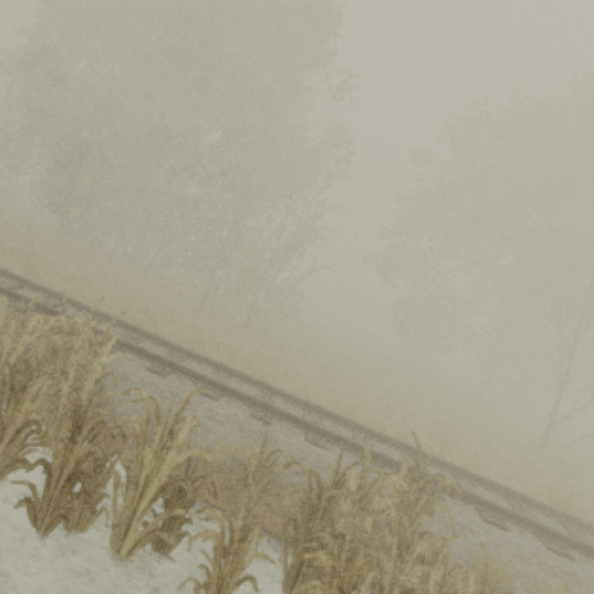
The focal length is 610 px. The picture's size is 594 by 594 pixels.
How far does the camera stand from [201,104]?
23357 mm

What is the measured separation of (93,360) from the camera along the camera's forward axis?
872 centimetres

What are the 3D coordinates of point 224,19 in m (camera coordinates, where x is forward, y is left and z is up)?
(23.82, 3.01, 11.71)

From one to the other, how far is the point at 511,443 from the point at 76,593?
63.4 ft

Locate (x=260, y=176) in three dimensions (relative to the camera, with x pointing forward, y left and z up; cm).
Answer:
(2477, 156, 504)

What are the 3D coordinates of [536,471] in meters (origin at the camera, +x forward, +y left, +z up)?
(17.83, -5.90, -4.20)

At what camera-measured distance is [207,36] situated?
20919 millimetres

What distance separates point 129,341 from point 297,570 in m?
5.36

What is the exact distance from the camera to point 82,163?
72.8 ft

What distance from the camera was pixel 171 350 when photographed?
42.2 feet

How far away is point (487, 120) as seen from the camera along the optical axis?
32.6 meters

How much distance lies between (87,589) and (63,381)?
2.71 m

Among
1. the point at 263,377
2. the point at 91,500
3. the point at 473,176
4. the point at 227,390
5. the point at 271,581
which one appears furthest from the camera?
the point at 473,176

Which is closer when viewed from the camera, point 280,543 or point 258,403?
point 280,543

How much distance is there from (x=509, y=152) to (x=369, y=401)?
19.1 m

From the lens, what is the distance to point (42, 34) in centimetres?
2510

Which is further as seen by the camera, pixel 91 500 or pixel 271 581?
pixel 271 581

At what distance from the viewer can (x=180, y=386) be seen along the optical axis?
10878mm

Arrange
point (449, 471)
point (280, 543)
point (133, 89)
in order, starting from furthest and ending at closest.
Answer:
1. point (133, 89)
2. point (449, 471)
3. point (280, 543)

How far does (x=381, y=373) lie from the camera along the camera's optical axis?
82.6ft

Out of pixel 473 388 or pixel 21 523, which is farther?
pixel 473 388

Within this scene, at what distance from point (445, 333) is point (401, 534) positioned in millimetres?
27466

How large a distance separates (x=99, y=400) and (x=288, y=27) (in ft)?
63.5
